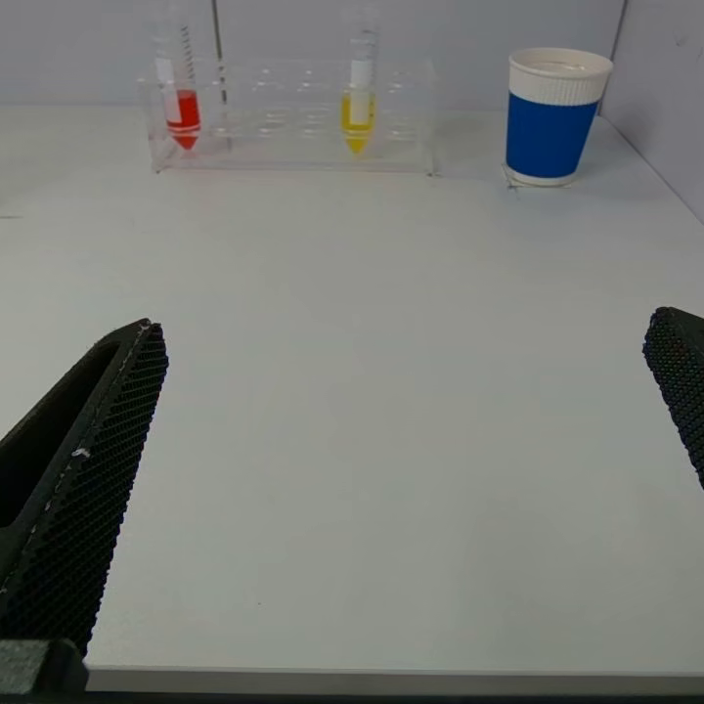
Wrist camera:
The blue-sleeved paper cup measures 6.3 cm across.
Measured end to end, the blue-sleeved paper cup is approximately 10.7 cm.
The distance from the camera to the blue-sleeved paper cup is 45.6 cm.
